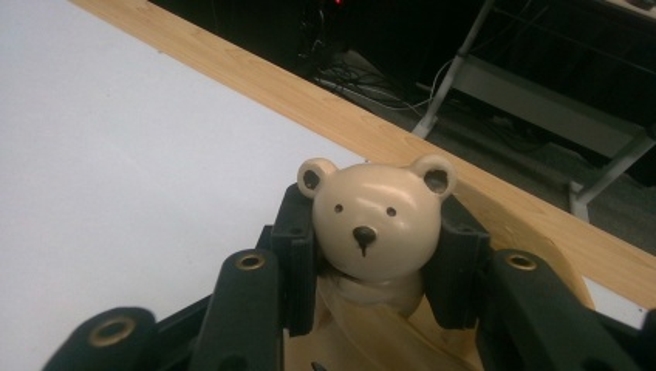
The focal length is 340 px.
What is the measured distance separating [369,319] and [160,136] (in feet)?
0.625

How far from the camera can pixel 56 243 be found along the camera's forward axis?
15.1cm

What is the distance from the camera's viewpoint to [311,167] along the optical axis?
0.285 feet

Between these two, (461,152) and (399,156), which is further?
(461,152)

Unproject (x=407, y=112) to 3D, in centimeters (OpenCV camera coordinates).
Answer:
(41.0, -38.1, 174.7)

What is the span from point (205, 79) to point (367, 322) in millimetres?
252

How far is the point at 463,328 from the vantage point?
0.073 metres

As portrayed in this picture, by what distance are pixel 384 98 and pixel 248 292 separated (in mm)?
1829

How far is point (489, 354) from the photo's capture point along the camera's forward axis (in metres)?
0.066

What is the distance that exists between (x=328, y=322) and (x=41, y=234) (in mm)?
147

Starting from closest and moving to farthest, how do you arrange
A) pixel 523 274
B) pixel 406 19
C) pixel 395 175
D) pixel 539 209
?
pixel 523 274, pixel 395 175, pixel 539 209, pixel 406 19

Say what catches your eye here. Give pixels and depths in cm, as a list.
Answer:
- bear-head lid [376, 221]: 7.6 cm

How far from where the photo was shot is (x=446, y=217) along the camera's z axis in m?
0.081

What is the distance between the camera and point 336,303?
0.082 meters

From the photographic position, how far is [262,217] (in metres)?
0.190

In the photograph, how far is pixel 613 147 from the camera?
4.338 feet

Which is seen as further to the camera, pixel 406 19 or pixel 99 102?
pixel 406 19

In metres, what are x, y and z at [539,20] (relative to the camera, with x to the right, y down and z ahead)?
(0.913, -0.714, 1.446)
